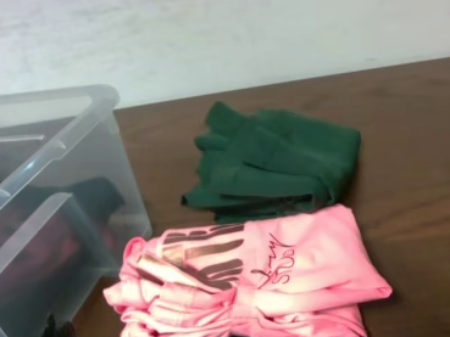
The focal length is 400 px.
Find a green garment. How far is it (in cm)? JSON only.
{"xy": [278, 155], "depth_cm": 32.7}
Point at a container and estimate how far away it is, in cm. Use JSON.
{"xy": [10, 269], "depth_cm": 23.4}
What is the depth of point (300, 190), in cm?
29.7
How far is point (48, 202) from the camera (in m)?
0.251
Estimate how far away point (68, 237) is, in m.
0.281
